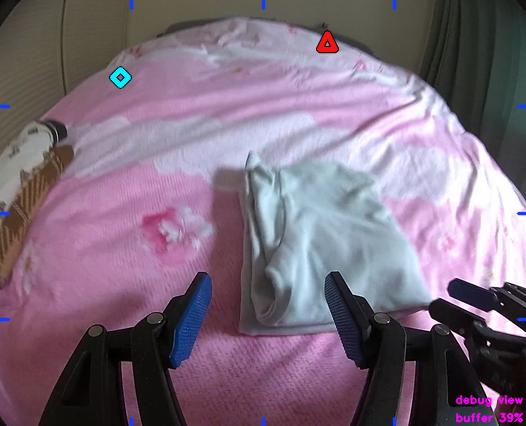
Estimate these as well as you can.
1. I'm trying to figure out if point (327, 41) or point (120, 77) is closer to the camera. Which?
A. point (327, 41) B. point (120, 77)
B
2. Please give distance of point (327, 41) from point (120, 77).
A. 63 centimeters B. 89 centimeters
A
